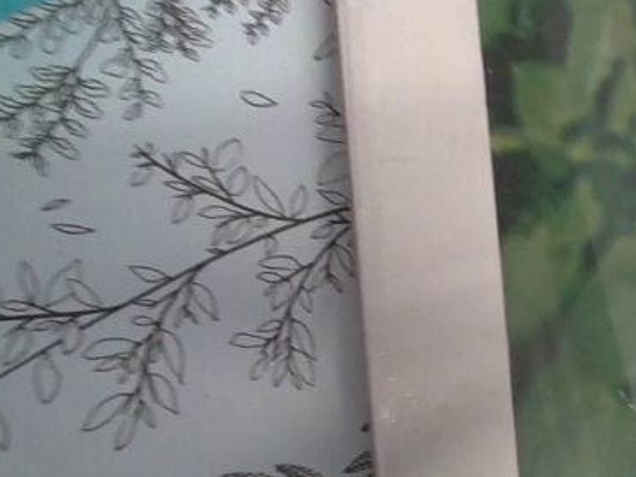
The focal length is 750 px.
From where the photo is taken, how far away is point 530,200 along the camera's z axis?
14.0 cm

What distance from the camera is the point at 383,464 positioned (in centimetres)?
12.9

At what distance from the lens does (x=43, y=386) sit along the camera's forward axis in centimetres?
12.4

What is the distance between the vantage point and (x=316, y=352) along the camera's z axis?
0.436 feet

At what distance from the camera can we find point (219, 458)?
0.418ft

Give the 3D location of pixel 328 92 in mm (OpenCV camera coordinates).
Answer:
(2, -26, 139)

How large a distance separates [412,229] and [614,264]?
42 millimetres

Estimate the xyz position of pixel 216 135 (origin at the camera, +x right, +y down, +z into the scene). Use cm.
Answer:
(-1.6, -1.7, 13.5)

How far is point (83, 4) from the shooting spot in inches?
5.26

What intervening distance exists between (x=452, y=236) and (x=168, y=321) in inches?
2.02

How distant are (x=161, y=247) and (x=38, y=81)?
0.032m

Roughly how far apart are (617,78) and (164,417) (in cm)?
10.8

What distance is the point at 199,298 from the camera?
130 millimetres

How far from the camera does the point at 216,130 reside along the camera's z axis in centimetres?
13.5

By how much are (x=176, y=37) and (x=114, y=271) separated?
4.1cm

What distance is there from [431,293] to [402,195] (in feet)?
0.061

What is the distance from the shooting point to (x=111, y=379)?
0.414 ft

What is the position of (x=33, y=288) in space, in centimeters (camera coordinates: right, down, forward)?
(-4.3, 0.8, 12.6)
